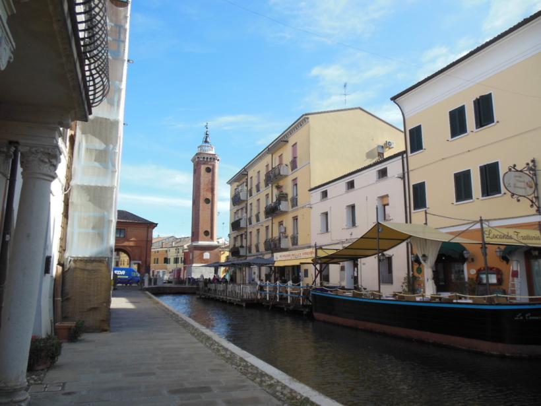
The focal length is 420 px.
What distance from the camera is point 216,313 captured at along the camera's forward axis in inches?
872

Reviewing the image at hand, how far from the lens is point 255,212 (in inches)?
1517

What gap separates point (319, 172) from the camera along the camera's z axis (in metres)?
28.7

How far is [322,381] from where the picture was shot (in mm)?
7719

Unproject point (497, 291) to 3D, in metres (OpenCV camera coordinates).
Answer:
(7.73, 3.02, 14.36)

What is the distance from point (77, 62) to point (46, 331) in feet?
23.9

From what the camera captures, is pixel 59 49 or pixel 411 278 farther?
pixel 411 278

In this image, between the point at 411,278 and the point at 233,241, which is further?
the point at 233,241

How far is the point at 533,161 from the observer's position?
45.0ft

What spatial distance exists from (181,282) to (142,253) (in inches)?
422

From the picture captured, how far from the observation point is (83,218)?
42.0 feet

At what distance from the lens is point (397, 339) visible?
12961mm

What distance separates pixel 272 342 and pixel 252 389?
21.9ft

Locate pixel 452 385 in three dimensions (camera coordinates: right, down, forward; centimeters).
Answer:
(329, 331, 762)

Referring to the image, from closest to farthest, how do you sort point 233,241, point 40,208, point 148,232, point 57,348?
point 40,208, point 57,348, point 233,241, point 148,232

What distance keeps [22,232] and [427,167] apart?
16.7 m

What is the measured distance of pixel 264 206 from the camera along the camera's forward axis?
36.0 m

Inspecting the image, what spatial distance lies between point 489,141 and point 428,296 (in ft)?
21.3

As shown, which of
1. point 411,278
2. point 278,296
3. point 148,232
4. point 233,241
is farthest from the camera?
point 148,232

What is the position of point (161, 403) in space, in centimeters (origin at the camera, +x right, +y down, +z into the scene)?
(-135, 247, 521)

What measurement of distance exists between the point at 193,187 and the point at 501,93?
4493 centimetres

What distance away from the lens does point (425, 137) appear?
18578 mm

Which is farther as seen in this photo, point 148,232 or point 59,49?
point 148,232
